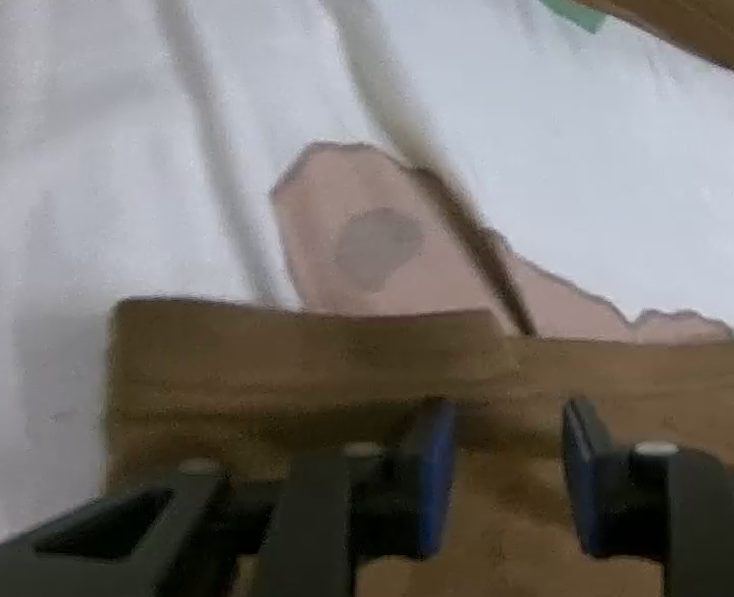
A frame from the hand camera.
Prompt: Can you tell how far the white bedsheet @ (x=5, y=131) is from the camera?
Response: 18.3 cm, roughly.

Prompt: distance camera the brown fleece garment @ (x=311, y=365)
Response: 16.6 cm.

Prompt: At what distance from the camera does the surface at (x=81, y=152) appear?
Response: Around 19.0 cm.

Prompt: So how far away from us is the surface at (x=143, y=131) in this picture?
Response: The camera is 20.0 cm from the surface at (x=143, y=131).

